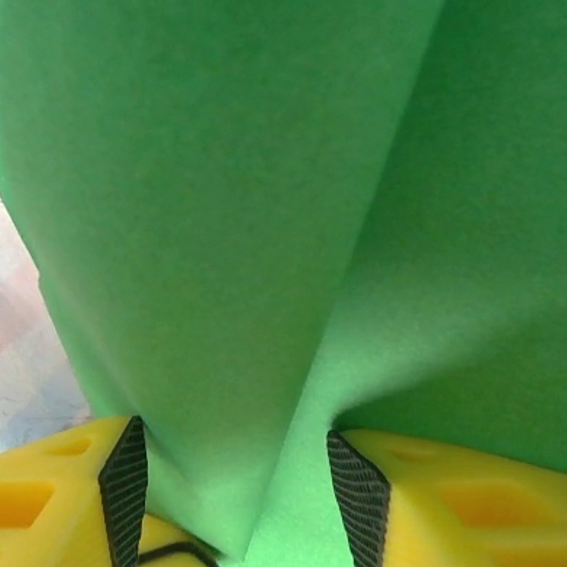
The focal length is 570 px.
Relative to the gripper's fingertips, the paper at (258,141) is positioned zero centimetres right, five centimetres up and one centimetre back.
